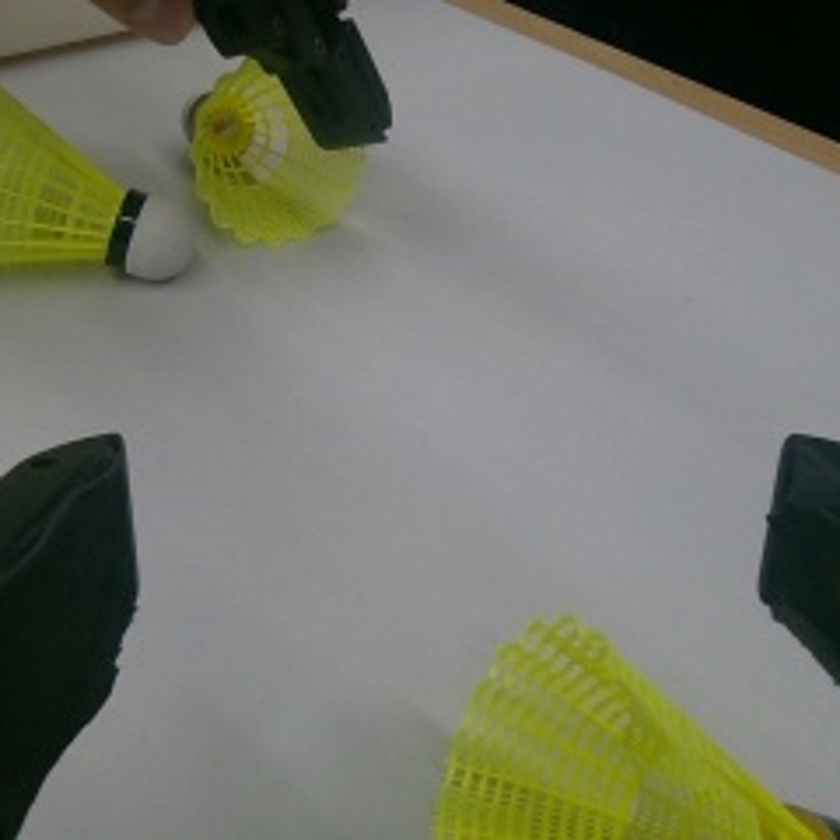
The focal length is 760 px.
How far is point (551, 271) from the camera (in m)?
0.288
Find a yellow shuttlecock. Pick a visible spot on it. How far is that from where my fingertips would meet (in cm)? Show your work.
Where the fingertips would meet: at (443, 464), depth ~ 11.2 cm
Yellow shuttlecock: at (274, 183), depth ~ 28.5 cm
Ahead = object depth - fingertip depth = 28.5 - 11.2 = 17.3 cm
Right of the fingertips ~ -5.0 cm
Down from the fingertips ~ -9.5 cm
Straight-line distance = sqrt(ahead**2 + right**2 + down**2) = sqrt(17.3**2 + (-5.0)**2 + (-9.5)**2) = 20.4 cm
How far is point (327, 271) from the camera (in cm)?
27.0
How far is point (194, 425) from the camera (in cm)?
21.2
